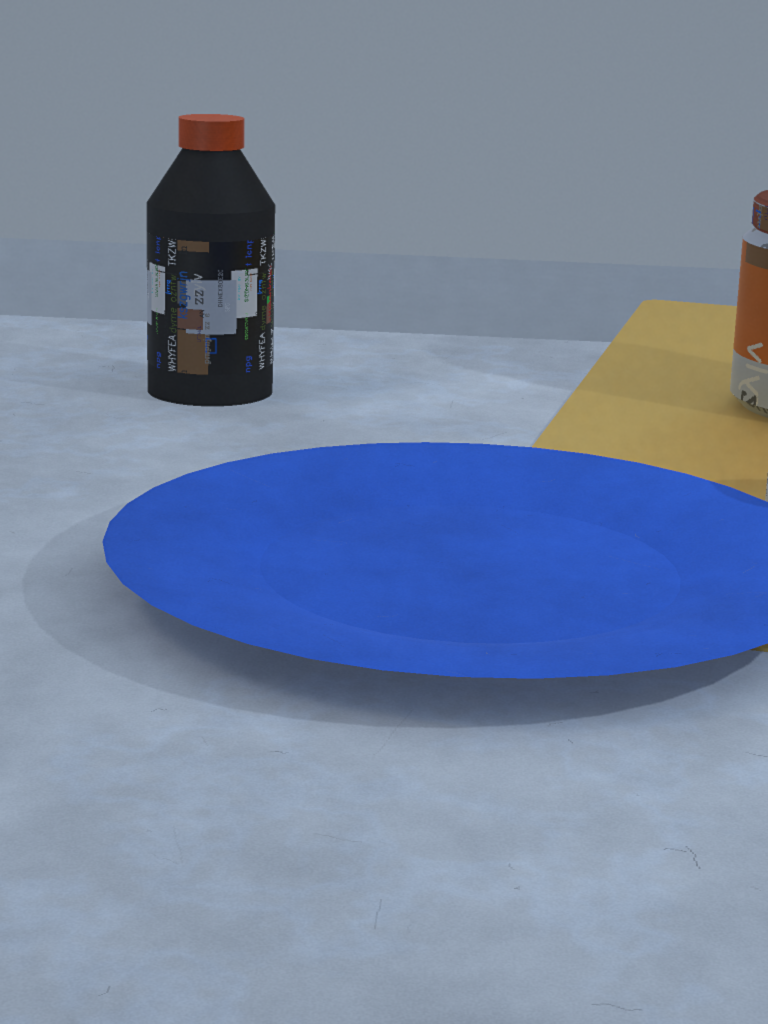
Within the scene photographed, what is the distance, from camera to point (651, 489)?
0.776 m

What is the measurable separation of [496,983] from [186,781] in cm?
12.7

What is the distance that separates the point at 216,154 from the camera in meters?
0.909

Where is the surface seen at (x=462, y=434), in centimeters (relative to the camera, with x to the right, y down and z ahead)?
(3.5, -3.4, 89.4)

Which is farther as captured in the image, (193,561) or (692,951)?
(193,561)

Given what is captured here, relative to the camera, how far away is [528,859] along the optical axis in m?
0.507

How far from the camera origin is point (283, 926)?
47.1cm

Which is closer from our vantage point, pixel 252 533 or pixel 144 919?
pixel 144 919

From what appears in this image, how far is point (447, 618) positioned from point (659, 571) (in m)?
0.093

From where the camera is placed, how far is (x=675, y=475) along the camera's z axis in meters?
0.788

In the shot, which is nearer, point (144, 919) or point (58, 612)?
point (144, 919)

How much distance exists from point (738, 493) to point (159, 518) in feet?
0.721

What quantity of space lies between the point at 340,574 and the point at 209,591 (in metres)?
0.059

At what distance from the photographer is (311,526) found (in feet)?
2.440

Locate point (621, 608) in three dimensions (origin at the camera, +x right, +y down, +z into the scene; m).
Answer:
(0.079, 0.032, 0.670)

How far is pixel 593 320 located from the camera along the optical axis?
4713 mm

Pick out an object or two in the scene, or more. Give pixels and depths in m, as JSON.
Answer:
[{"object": "bottle", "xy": [210, 271], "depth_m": 0.908}]

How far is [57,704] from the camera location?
59.2cm
